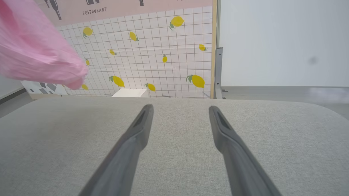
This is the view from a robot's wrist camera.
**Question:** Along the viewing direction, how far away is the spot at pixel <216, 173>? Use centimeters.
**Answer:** 21.7 centimeters

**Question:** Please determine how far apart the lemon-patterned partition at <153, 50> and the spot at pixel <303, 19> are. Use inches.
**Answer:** 33.6 inches

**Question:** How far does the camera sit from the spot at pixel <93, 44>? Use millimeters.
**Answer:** 931 millimeters

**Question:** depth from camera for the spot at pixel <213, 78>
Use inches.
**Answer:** 34.0 inches

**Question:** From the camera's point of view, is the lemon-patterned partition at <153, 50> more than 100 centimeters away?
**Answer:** no

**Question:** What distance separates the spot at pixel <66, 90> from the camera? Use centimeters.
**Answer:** 120.5 centimeters

